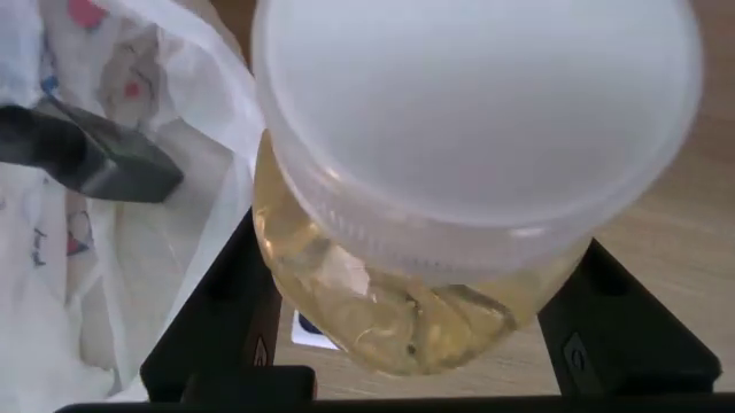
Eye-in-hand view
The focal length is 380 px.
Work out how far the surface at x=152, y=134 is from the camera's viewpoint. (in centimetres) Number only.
32.5
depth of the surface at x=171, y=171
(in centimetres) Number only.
30.0
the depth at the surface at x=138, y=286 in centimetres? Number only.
31.6
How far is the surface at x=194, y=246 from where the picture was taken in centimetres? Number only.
32.5
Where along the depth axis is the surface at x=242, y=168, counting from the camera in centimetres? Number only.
32.0
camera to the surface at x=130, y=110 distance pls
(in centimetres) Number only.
31.4
